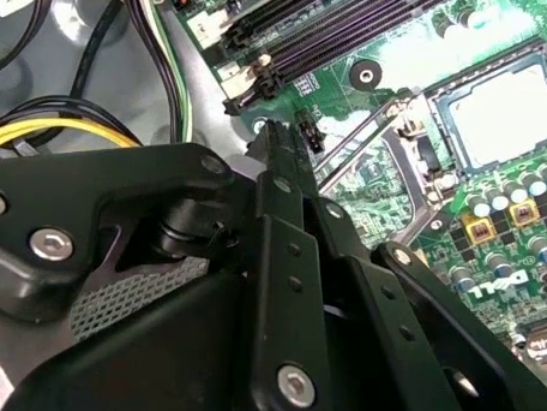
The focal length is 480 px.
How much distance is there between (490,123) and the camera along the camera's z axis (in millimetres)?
180

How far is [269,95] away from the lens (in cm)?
16.7

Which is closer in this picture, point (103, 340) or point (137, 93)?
point (103, 340)

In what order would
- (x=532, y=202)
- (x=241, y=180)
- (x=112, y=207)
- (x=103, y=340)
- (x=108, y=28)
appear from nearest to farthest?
(x=103, y=340)
(x=112, y=207)
(x=241, y=180)
(x=108, y=28)
(x=532, y=202)

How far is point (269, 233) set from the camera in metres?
0.095

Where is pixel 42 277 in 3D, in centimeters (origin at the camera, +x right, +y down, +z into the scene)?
(-3.3, 1.0, 6.6)

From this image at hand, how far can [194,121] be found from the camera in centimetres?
19.7

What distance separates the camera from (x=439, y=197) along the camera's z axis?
20.0cm

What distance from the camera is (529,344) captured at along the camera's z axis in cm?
24.5

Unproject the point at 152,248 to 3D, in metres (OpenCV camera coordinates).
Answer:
(-0.028, 0.010, 0.109)

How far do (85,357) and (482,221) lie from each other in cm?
18.0

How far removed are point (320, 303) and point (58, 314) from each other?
43 millimetres

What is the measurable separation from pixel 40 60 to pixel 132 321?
0.514ft

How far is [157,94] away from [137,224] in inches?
4.09

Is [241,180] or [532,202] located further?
[532,202]

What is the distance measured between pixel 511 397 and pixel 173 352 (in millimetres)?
62

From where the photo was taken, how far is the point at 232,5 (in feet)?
0.508

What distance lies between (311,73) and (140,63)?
6.8cm

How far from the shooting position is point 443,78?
179 mm

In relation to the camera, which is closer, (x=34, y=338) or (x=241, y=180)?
(x=34, y=338)

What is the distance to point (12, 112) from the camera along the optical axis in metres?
0.128

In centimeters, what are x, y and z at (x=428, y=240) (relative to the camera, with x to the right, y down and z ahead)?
(6.9, 1.6, 21.8)

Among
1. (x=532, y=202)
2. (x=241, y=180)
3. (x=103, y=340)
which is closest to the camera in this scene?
(x=103, y=340)
